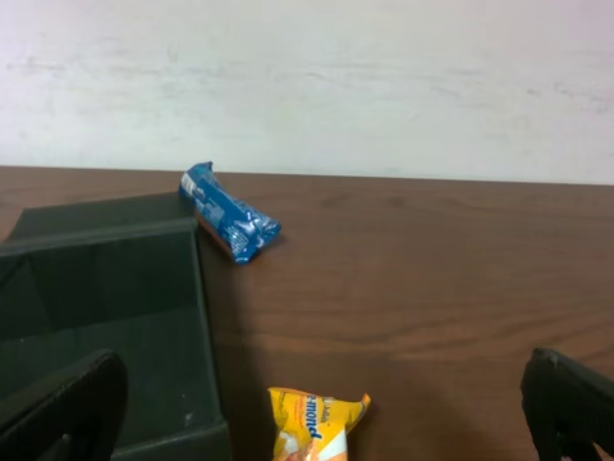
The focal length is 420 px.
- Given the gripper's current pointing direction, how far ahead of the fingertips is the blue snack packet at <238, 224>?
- 31.6 centimeters more.
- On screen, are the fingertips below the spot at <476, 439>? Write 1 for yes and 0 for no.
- 0.
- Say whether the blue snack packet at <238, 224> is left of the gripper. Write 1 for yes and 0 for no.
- 1
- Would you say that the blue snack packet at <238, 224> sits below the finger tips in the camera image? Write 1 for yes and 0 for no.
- 0.
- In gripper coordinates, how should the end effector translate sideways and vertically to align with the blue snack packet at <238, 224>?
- You'd move 8.4 centimeters left and 10.2 centimeters down.
